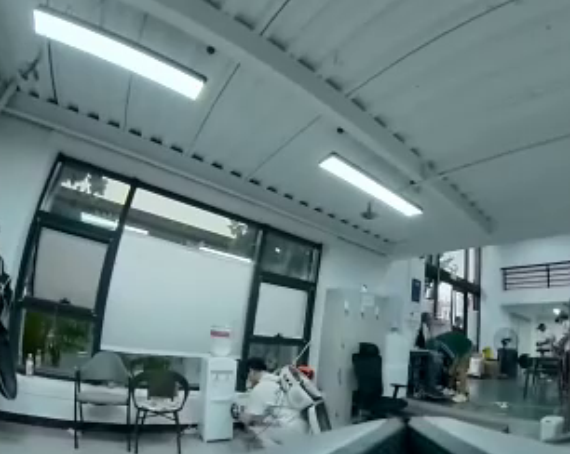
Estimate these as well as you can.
**Question:** The point at [215, 179] farther than the point at [440, 93] by in cm?
**Answer:** ~175 centimeters

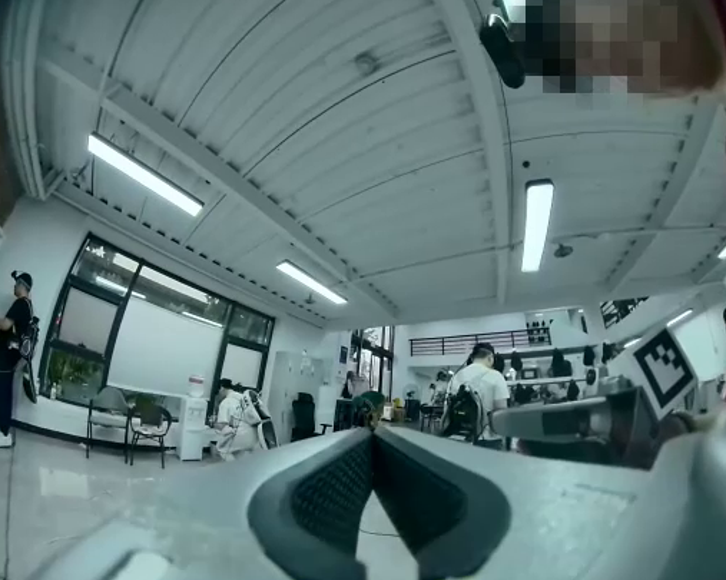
**Question:** The point at [400, 321] farther than the point at [385, 248] by in cm?
**Answer:** ~151 centimeters

